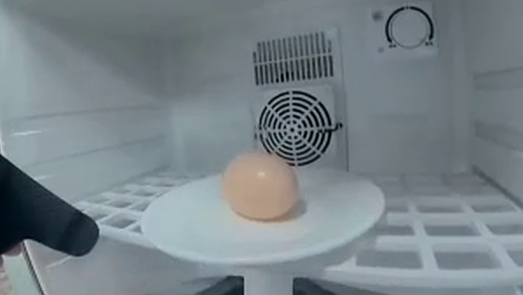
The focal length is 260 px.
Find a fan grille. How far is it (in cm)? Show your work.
Pixel: (292, 126)
Endpoints: (263, 106), (328, 146)
Size in pixels = √((328 - 263)² + (146 - 106)²) = 76 px
True size ≈ 8.2 cm
Depth = focal length · true size / size in pixels = 260 · 8.2 / 76 = 28.1 cm
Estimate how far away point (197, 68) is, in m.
0.315
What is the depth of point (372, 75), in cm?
24.3
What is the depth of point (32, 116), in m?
0.182
